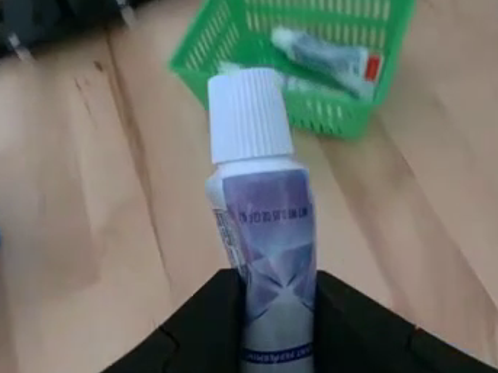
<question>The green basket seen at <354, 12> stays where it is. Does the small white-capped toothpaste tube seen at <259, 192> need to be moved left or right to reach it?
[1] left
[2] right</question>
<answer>[2] right</answer>
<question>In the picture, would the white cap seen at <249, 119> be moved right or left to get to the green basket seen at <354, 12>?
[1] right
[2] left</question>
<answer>[1] right</answer>
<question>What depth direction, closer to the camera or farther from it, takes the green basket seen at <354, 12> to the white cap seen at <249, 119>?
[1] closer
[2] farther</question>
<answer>[1] closer</answer>
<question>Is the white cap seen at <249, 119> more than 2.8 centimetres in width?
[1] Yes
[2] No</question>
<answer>[2] No</answer>
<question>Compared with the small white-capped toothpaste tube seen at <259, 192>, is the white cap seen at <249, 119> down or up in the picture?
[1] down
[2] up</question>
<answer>[2] up</answer>
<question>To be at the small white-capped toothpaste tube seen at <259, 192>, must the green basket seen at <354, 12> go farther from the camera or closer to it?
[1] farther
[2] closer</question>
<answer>[2] closer</answer>
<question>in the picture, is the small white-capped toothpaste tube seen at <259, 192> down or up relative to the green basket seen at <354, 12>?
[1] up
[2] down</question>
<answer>[2] down</answer>
